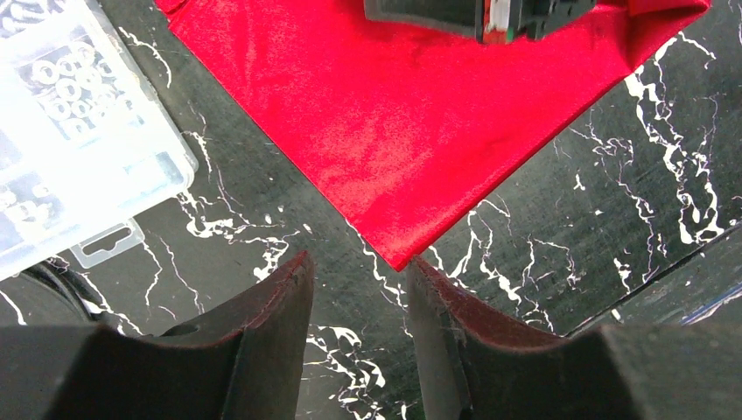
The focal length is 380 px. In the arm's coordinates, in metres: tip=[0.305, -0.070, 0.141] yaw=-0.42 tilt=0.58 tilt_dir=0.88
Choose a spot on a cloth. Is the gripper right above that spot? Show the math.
Cloth: at (405, 111)
Spot straight below the gripper: (329, 182)
Gap right in the image ~ 0.054 m
Gap up in the image ~ 0.049 m
Image right, in the arm's axes = (cos(yaw), sin(yaw)) = (cos(-0.42), sin(-0.42)) = (0.913, -0.408)
Image up, in the arm's axes = (-sin(yaw), cos(yaw)) = (0.408, 0.913)
Move = gap right * image right + gap up * image up = 0.054 * (0.913, -0.408) + 0.049 * (0.408, 0.913) = (0.069, 0.023) m
Target = tip + move = (0.305, -0.070) + (0.069, 0.023) = (0.374, -0.047) m
Distance to move = sqrt(0.069**2 + 0.023**2) = 0.073 m
Lined up (within 0.02 m)? 0.073 >= 0.02, so no
